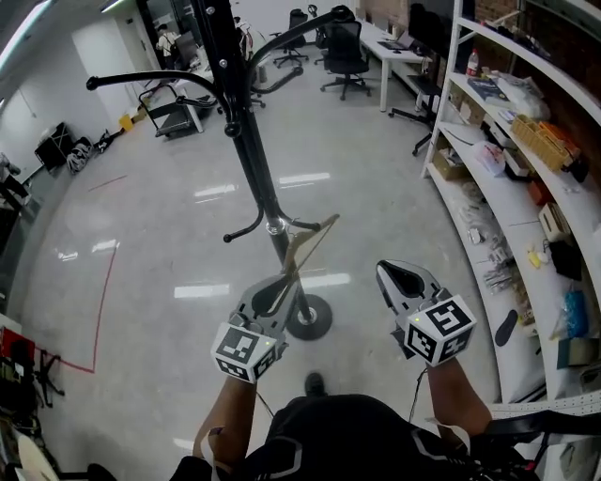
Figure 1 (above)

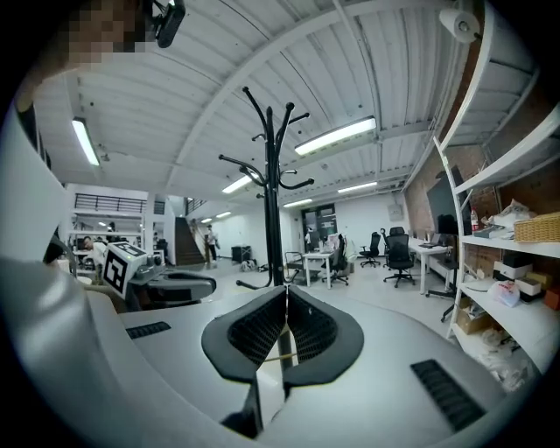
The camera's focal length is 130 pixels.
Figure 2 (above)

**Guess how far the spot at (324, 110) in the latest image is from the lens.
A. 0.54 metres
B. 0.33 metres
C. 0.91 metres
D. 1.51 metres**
D

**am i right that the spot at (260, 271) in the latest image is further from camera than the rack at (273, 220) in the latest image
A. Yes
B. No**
A

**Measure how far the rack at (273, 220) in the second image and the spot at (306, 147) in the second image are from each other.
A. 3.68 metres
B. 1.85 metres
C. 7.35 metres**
B

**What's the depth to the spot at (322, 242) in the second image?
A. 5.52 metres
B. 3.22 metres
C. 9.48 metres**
B

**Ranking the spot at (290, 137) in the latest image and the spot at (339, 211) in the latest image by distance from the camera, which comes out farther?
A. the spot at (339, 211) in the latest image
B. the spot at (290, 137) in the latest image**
A

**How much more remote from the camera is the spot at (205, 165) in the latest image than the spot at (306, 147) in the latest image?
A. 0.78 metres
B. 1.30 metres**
A

